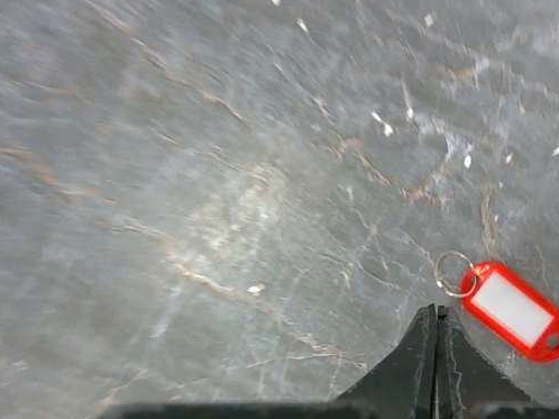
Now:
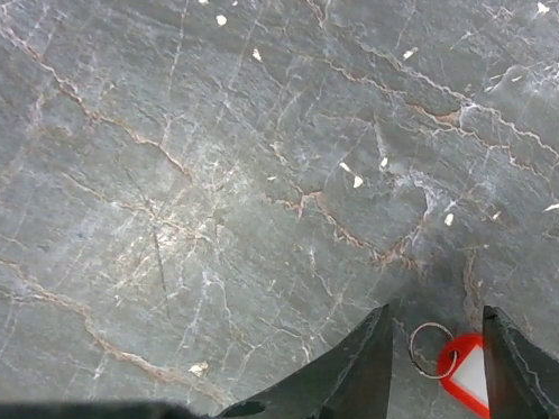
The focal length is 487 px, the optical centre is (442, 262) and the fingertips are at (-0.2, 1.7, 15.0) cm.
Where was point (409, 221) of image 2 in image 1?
[432, 163]
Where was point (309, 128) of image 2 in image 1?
[346, 85]
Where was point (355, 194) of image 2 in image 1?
[386, 141]
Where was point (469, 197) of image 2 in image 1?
[485, 141]
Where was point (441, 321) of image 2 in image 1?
[462, 251]
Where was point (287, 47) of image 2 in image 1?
[327, 18]
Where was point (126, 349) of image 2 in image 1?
[198, 272]
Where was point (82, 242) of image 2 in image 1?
[164, 182]
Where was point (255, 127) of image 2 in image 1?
[302, 85]
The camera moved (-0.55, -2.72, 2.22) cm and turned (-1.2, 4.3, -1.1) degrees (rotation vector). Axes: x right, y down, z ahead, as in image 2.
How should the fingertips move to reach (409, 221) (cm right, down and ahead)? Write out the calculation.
Match in image 1: (432, 163)
Lens distortion: small
Without the rotation = (432, 163) rotated by (1.2, -4.3, 1.1) degrees = (397, 151)
Parallax in y = 151 − 221 = -70 px
Pixels from centre = 151 − 262 = -111 px
Depth = (focal length × move down − pixels from centre × move ahead) ÷ parallax = (487 × (-2.72) − (-111) × 2.22) ÷ (-70) = (-1324.64 − (-246.42)) ÷ (-70) = -1078.22 ÷ (-70) = 15.4 cm
Right of the camera = (x − centre x) × depth ÷ focal length = (409 − 442) × 15.4 ÷ 487 = -1.0 cm
Down from the camera = (y − centre y) × depth ÷ focal length = (221 − 262) × 15.4 ÷ 487 = -1.3 cm
Offset = (right, down, depth) − fingertips = (-1.0, -1.3, 15.4) − (-0.2, 1.7, 15.0) = (-0.8, -3.0, 0.4) cm
Is that point where the fingertips would close? no
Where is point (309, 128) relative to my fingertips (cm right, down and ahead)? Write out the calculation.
Match in image 1: (346, 85)
Lens distortion: small
Without the rotation = (346, 85) rotated by (1.2, -4.3, 1.1) degrees = (310, 68)
Parallax in y = 68 − 128 = -60 px
Pixels from centre = 68 − 262 = -194 px
Depth = (focal length × move down − pixels from centre × move ahead) ÷ parallax = (487 × (-2.72) − (-194) × 2.22) ÷ (-60) = (-1324.64 − (-430.68)) ÷ (-60) = -893.96 ÷ (-60) = 14.9 cm
Right of the camera = (x − centre x) × depth ÷ focal length = (309 − 442) × 14.9 ÷ 487 = -4.1 cm
Down from the camera = (y − centre y) × depth ÷ focal length = (128 − 262) × 14.9 ÷ 487 = -4.1 cm
Offset = (right, down, depth) − fingertips = (-4.1, -4.1, 14.9) − (-0.2, 1.7, 15.0) = (-3.9, -5.8, -0.1) cm
Is that point where the fingertips would close? no
